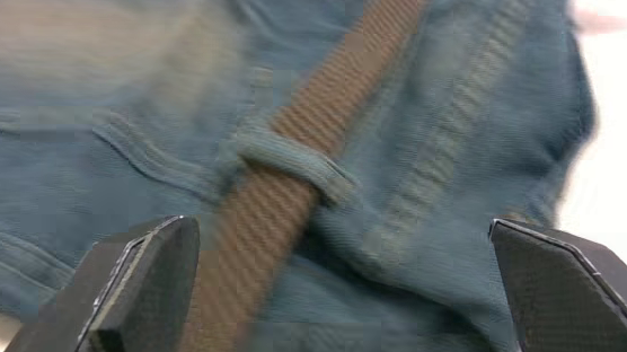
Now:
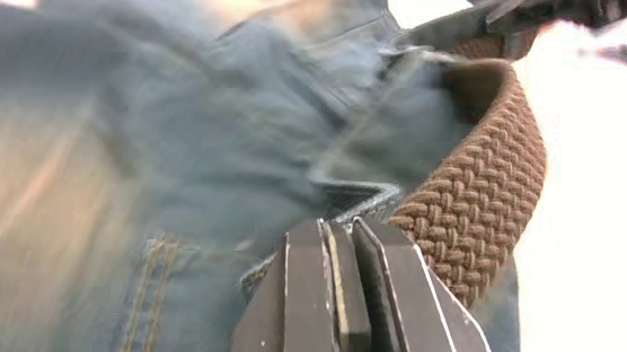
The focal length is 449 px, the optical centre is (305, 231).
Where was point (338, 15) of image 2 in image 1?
out of view
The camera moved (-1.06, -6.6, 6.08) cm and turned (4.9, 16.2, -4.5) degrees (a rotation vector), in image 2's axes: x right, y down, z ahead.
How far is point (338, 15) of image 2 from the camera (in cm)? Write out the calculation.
Match in image 1: out of view, so can't triangulate
Estimated depth ≈ 23.0 cm
